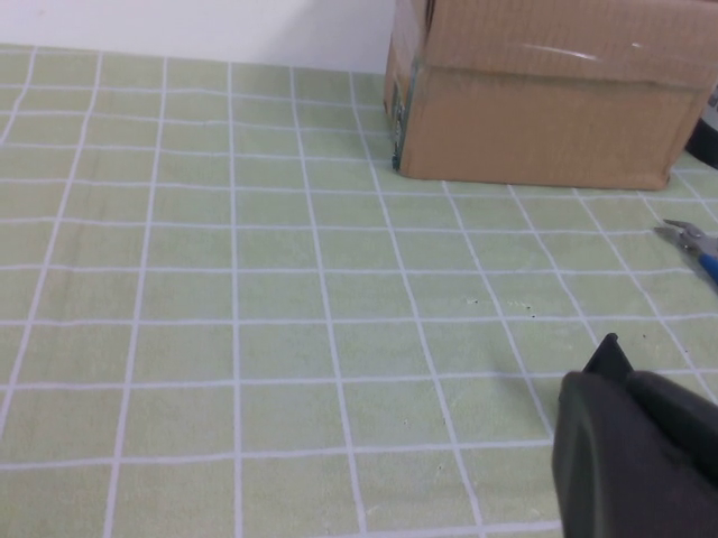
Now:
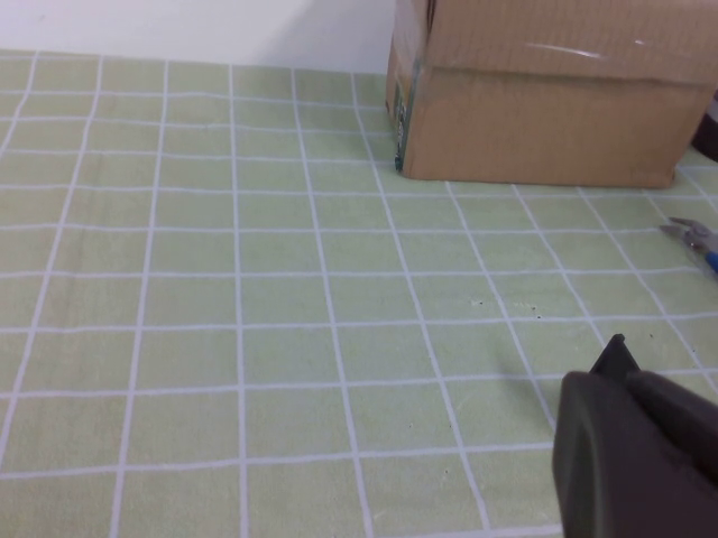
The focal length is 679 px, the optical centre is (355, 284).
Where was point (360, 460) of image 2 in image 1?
[355, 455]
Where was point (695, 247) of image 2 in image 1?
[688, 249]
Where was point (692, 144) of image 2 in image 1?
[686, 148]
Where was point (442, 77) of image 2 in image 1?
[440, 77]
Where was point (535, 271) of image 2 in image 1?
[530, 271]
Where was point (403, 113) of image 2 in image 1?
[401, 113]
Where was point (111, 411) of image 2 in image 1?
[107, 404]
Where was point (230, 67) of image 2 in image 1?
[229, 65]
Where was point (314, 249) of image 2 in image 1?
[311, 246]
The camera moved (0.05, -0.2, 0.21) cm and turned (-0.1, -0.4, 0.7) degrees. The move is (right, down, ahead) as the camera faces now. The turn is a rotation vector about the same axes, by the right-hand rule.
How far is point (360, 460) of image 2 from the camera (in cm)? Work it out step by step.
Match in image 1: (355, 455)
Lens distortion: small
Corrected for the turn = (355, 455) rotated by (0.1, 0.4, -0.7) degrees = (362, 454)
Disparity in y = 454 − 460 = -6 px, too small to triangulate
Estimated depth ≈ 30.4 cm
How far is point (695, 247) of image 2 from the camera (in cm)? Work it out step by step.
Match in image 1: (688, 249)
Lens distortion: small
Corrected for the turn = (688, 249) rotated by (0.1, 0.4, -0.7) degrees = (693, 244)
Disparity in y = 244 − 247 = -3 px, too small to triangulate
Estimated depth ≈ 44.7 cm
